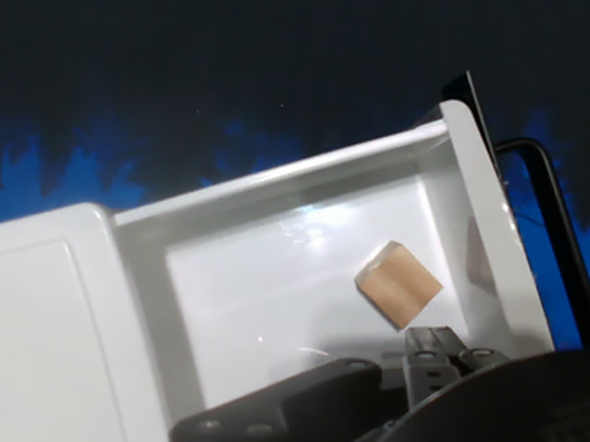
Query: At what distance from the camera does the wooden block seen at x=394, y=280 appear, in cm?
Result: Roughly 31.3 centimetres.
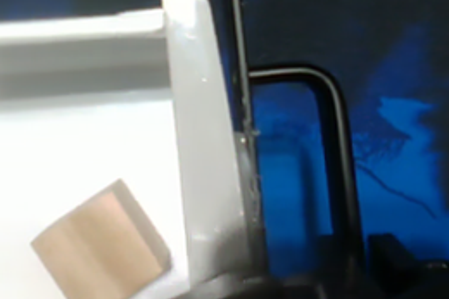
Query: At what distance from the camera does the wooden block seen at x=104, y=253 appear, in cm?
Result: Roughly 23.7 centimetres.
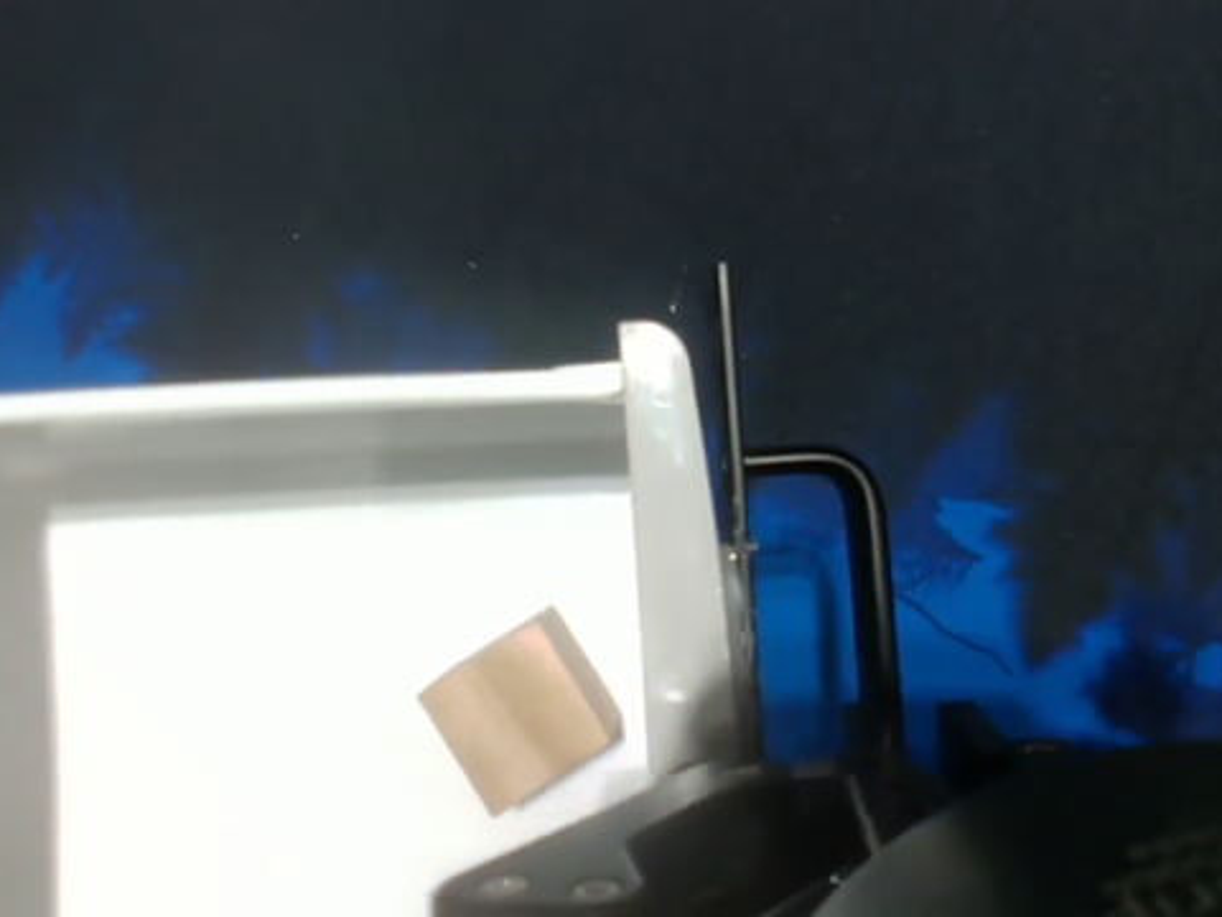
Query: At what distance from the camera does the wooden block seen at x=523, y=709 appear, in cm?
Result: Roughly 24.0 centimetres.
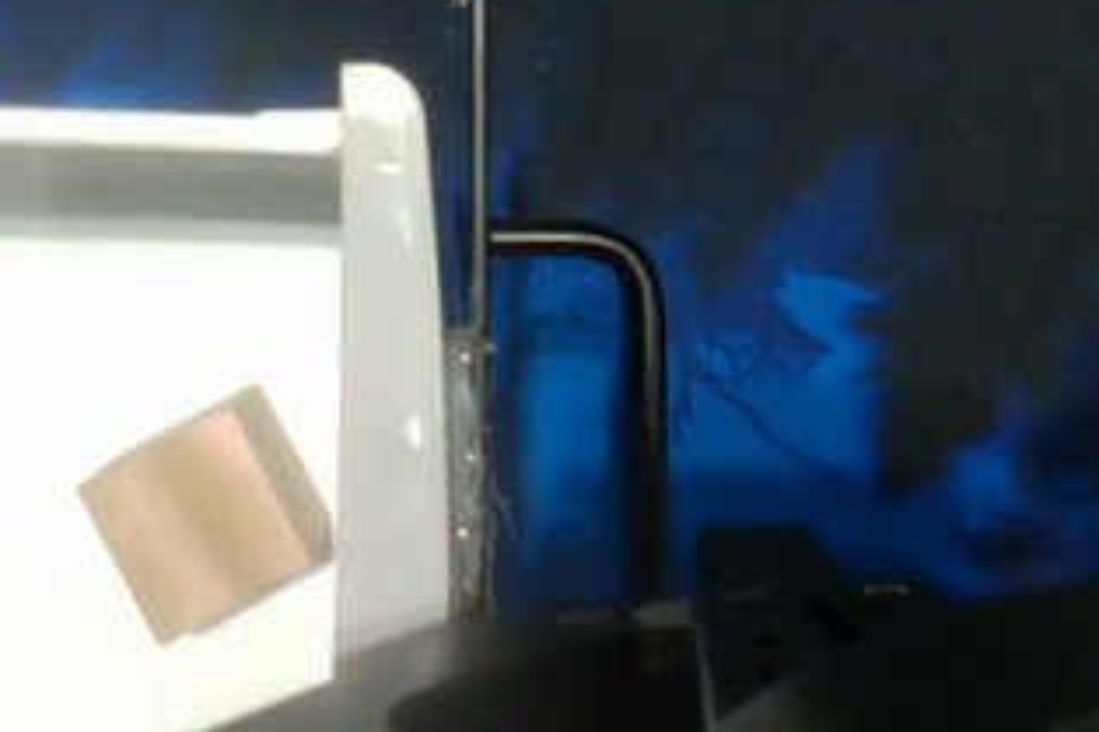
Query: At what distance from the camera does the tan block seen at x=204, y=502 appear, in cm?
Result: Roughly 26.4 centimetres.
